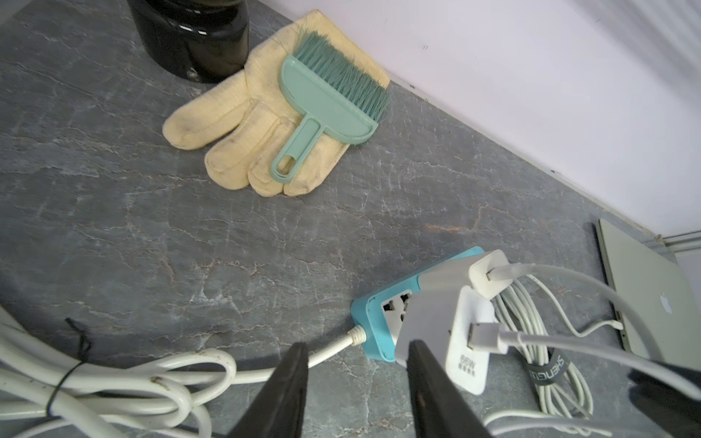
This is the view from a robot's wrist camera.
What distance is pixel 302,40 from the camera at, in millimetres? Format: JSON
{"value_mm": 286}
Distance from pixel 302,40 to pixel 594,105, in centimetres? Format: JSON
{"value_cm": 44.1}
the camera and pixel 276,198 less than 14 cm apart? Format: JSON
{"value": false}
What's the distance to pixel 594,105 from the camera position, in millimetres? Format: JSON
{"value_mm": 377}
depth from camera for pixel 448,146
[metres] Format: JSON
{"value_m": 0.356}
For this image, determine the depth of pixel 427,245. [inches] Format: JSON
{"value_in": 11.1}
